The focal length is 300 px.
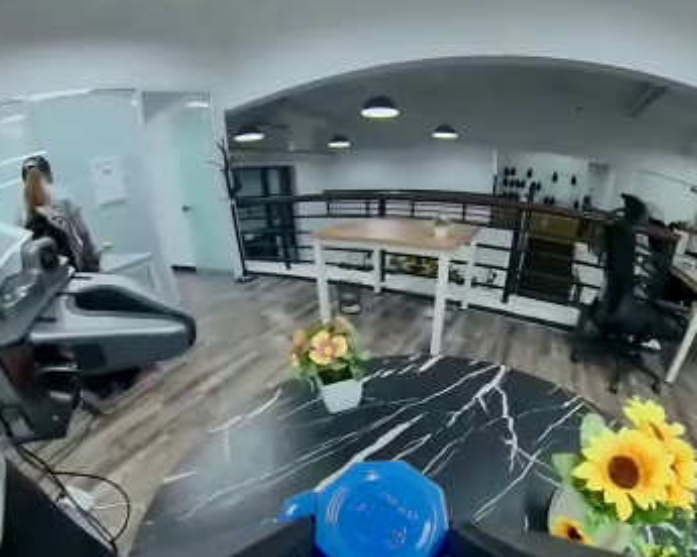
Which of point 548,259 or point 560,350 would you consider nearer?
point 560,350

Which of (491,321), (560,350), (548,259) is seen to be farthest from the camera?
(548,259)

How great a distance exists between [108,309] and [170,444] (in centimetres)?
163.1

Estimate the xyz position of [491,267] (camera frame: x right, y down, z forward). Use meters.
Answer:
(1.421, -0.163, 2.915)

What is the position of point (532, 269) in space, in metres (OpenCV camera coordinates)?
(1.871, -0.180, 2.878)

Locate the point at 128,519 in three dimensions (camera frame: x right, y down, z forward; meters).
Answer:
(-1.035, 0.969, 0.922)

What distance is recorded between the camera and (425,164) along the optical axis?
4.735 metres

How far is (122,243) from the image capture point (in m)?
3.004

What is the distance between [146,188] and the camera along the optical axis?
130.98 inches

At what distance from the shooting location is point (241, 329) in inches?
102.82

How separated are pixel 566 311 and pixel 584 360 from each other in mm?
838

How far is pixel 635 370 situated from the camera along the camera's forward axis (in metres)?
1.634

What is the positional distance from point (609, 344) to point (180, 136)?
5170 millimetres

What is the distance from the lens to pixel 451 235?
2080mm

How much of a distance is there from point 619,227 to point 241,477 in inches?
86.64

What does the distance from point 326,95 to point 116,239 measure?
148.28 inches

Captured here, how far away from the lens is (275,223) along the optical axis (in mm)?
4485

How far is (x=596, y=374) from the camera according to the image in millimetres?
1638

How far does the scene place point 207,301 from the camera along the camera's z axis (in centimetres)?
339.7

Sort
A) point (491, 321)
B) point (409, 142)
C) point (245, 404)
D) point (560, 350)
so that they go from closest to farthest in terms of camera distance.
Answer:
point (245, 404)
point (560, 350)
point (491, 321)
point (409, 142)

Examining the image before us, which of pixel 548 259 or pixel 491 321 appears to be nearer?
pixel 491 321

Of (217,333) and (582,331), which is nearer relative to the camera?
(582,331)

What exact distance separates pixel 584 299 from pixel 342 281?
2.499 metres
